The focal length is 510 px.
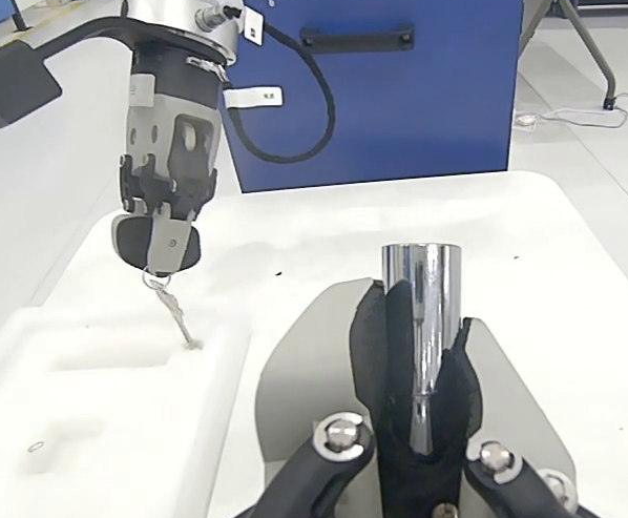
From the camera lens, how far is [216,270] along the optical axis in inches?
22.82

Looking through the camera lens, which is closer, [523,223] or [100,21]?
[100,21]

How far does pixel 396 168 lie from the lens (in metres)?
0.743

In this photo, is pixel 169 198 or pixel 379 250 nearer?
pixel 169 198

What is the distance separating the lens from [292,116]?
2.408ft

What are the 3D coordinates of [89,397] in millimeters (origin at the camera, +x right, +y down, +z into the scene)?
(-167, 105, 403)

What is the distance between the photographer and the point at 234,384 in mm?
429

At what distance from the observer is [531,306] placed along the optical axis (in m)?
0.451

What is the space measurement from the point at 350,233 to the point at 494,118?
0.279 m

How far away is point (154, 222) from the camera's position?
374 mm

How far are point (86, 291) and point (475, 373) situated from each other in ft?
1.787

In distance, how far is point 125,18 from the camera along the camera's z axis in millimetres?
340

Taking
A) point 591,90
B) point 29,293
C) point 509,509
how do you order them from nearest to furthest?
1. point 509,509
2. point 29,293
3. point 591,90

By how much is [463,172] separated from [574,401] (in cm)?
45.1

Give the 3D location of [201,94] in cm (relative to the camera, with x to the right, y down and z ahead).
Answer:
(-7.2, -10.7, 36.6)

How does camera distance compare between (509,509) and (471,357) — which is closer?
(509,509)

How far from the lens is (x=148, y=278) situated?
410 millimetres

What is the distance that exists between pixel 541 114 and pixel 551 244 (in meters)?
2.194

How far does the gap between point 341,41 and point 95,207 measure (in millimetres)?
1720

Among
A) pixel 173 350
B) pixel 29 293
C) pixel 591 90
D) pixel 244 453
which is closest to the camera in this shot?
pixel 244 453

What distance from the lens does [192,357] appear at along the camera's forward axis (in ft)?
1.377

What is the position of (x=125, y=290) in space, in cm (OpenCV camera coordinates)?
(-19.4, 3.5, 57.2)

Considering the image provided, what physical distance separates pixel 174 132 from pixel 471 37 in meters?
0.448
